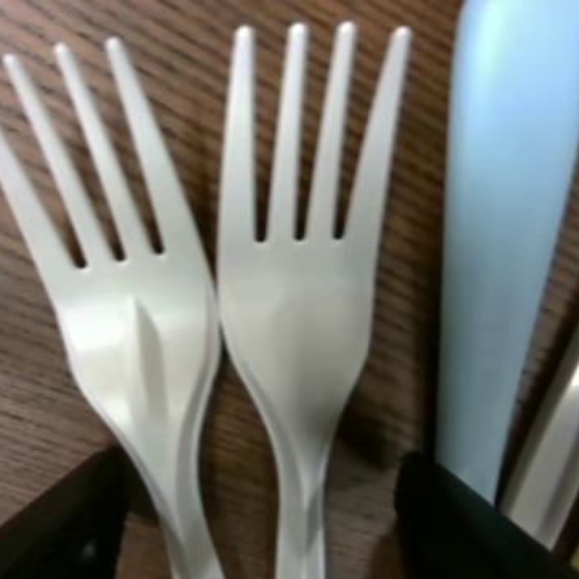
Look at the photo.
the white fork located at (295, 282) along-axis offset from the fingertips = 1cm.
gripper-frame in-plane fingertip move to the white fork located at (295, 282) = 1cm right and 3cm up.
